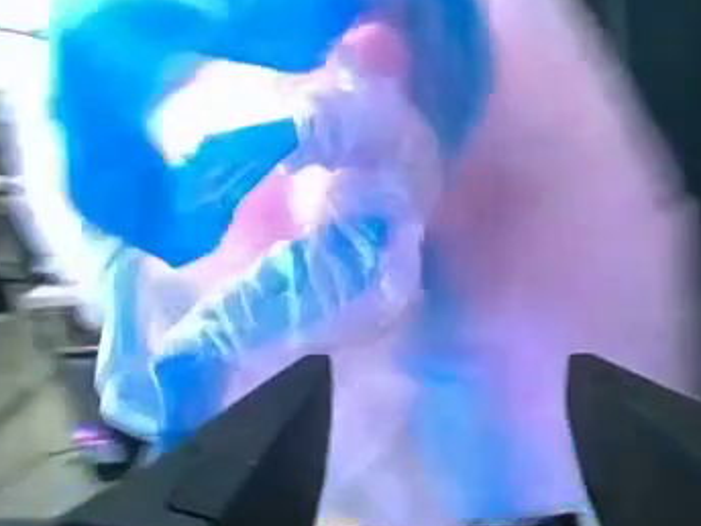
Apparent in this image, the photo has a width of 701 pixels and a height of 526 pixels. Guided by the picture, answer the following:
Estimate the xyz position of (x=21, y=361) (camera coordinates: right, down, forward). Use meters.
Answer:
(-2.103, 0.636, 4.347)

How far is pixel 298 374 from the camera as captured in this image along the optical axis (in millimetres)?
96

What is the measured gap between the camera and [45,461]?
2.903 meters

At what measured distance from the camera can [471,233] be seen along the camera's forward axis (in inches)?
5.66

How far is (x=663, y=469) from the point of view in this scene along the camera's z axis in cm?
7.2

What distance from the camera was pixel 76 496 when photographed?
2.574m

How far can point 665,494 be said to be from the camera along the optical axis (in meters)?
0.072

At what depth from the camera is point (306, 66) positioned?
0.388 feet

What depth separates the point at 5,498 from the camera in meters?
2.630

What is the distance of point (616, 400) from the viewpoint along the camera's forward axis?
0.084 meters
